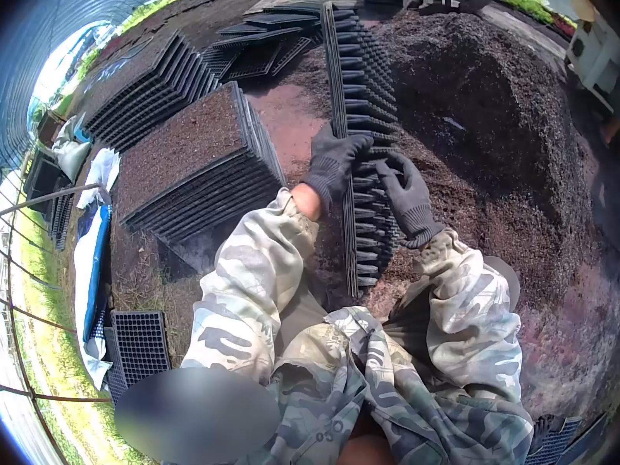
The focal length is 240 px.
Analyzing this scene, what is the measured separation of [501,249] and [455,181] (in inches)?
10.98

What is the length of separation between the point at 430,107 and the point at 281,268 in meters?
0.781

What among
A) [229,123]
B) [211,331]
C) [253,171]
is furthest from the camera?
[253,171]

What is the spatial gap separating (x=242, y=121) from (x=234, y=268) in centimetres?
44.2

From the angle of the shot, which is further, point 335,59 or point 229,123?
point 229,123

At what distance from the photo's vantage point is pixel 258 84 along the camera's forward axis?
103.3 centimetres

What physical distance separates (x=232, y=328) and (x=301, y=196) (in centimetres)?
18.5

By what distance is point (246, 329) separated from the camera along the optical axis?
0.239 metres

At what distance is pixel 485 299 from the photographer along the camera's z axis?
23.6 cm

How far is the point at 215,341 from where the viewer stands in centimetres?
21.7

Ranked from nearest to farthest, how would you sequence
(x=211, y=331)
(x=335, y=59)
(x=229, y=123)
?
(x=211, y=331), (x=335, y=59), (x=229, y=123)

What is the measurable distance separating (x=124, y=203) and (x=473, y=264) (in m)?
0.920

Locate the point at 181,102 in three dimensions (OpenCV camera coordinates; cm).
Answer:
(-46.6, -46.9, 67.4)

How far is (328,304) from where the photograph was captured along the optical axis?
66.7 centimetres

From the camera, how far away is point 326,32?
28.0 centimetres

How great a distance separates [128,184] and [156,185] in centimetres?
16.5

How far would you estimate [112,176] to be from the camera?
4.207ft

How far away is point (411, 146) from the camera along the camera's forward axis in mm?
715

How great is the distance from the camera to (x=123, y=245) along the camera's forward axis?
3.571ft

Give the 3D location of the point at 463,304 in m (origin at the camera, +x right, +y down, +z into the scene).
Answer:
(0.197, 0.093, 0.250)

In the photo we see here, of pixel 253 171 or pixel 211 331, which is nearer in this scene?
pixel 211 331

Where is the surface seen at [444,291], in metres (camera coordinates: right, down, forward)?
(0.185, 0.081, 0.285)
